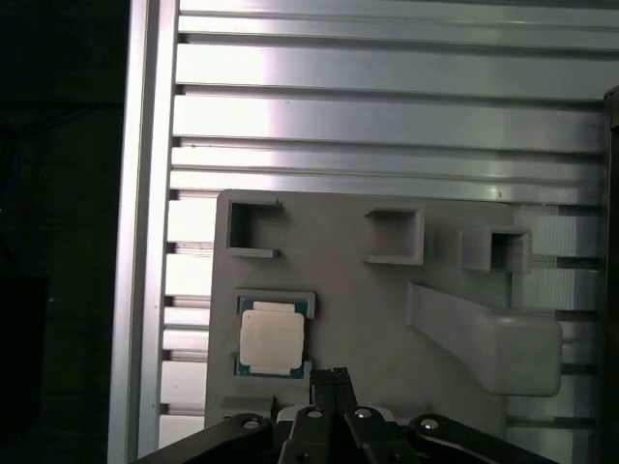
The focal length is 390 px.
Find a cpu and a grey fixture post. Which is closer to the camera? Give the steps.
Cpu: pixel (273, 340), depth ≈ 26.3 cm
Grey fixture post: pixel (484, 338), depth ≈ 14.3 cm
Compare the depths: 14.3 < 26.3
Answer: grey fixture post
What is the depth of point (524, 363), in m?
0.138
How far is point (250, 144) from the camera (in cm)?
28.9
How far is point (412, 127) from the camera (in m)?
0.288
